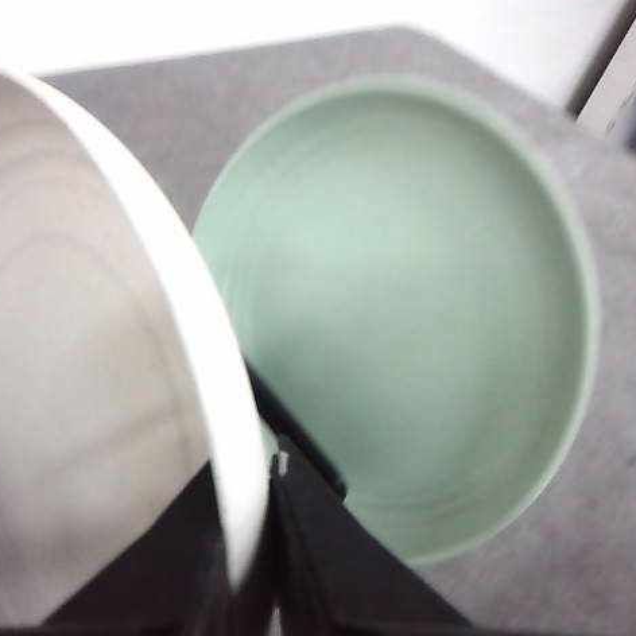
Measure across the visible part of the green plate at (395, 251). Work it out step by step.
Actual span ~ 19.4 cm
Edge pixels: (292, 105), (545, 482)
Apparent span = sqrt((545 - 292)**2 + (482 - 105)**2) = 454 px
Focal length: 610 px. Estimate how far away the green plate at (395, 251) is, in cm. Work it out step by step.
Distance from the camera = focal length * actual span / apparent span = 610 * 19.4 / 454 = 26.1 cm
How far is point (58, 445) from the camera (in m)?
0.187
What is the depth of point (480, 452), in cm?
25.1
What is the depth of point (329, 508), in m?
0.095
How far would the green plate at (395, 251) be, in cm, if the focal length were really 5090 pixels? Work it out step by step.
Distance from the camera = focal length * actual span / apparent span = 5090 * 19.4 / 454 = 217.5 cm
